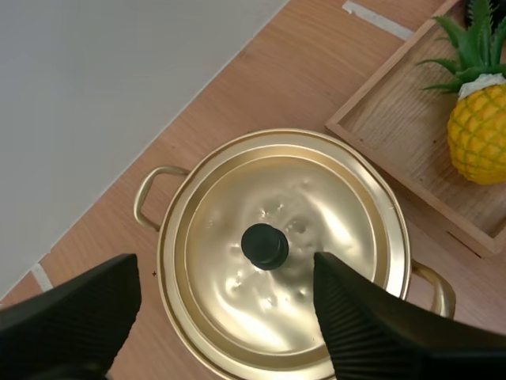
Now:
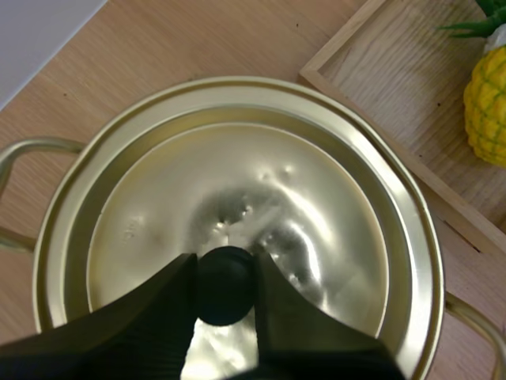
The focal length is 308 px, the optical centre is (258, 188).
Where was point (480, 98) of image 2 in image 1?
[451, 133]
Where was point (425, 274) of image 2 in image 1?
[398, 246]
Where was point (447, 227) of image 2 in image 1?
[450, 236]
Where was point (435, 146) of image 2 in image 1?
[433, 172]
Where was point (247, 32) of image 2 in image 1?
[292, 100]
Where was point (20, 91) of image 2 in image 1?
[148, 146]
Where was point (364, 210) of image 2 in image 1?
[358, 207]
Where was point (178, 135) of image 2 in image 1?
[242, 163]
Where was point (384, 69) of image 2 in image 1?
[390, 119]
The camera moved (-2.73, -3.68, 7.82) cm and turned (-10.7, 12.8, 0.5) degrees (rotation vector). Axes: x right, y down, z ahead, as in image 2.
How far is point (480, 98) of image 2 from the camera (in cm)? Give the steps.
Match in image 1: (451, 133)
Lens distortion: small
Without the rotation = (451, 133) rotated by (10.7, -12.8, -0.5) degrees = (372, 79)
Shift in x = 372 - 480 = -108 px
Pixels from centre = 372 - 258 = 114 px
Depth = (focal length * move right - pixels from centre * move ahead) / shift = (308 * (-2.73) - 114 * 7.82) / (-108) = (-840.84 - 891.48) / (-108) = -1732.32 / (-108) = 16.0 cm
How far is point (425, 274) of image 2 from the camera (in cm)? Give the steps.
Match in image 1: (398, 246)
Lens distortion: small
Without the rotation = (398, 246) rotated by (10.7, -12.8, -0.5) degrees = (320, 185)
Shift in x = 320 - 425 = -105 px
Pixels from centre = 320 - 258 = 62 px
Depth = (focal length * move right - pixels from centre * move ahead) / shift = (308 * (-2.73) - 62 * 7.82) / (-105) = (-840.84 - 484.84) / (-105) = -1325.68 / (-105) = 12.6 cm
